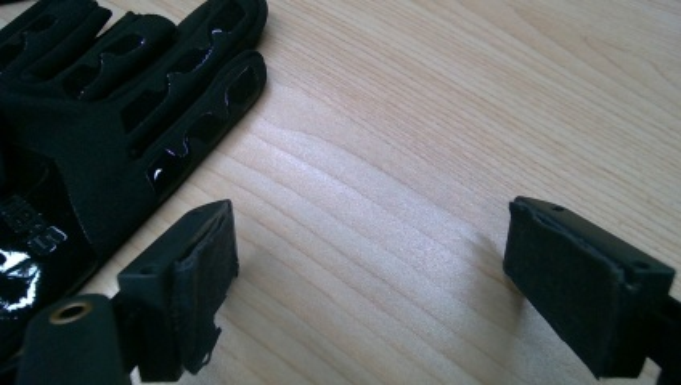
(1) At what distance from the camera does pixel <283, 20> appear in cm?
Solution: 15.4cm from the camera.
(2) which is deeper pixel <542, 275> or the flat black glove at <103, 105>
Solution: I'd go with the flat black glove at <103, 105>.
(3) Give me the range from the camera to pixel <566, 185>. Report lengths in cm.
Solution: I'd estimate 11.8cm.
(4) Depth check: which is nearer the camera, pixel <526, 321> or pixel <440, 111>?
Solution: Should be pixel <526, 321>.
(5) Give an estimate of the distance between the flat black glove at <103, 105> and pixel <440, 111>. Report lengths in cm.
Solution: approx 11.8cm
(6) Of pixel <275, 129> and pixel <166, 244>, which has the smaller depth?
Solution: That's pixel <166, 244>.
(7) Straight-line distance, pixel <526, 321> to pixel <283, 20> in cm?
Solution: They're about 14.8cm apart.
